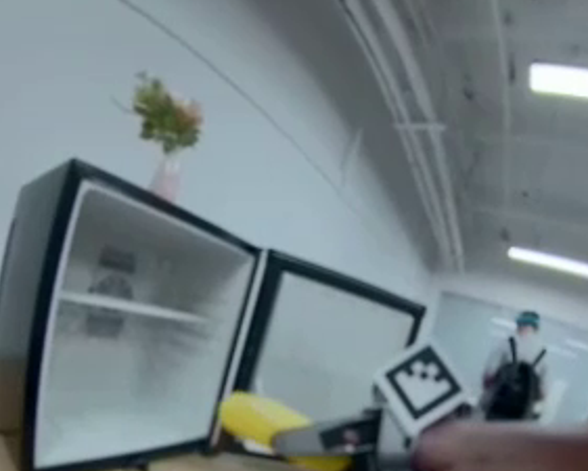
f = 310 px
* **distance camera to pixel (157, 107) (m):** 0.67
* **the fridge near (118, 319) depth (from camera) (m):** 0.62
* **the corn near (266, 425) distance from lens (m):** 0.28
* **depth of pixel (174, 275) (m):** 0.75
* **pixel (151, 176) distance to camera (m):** 1.24
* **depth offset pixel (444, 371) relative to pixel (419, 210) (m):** -4.50
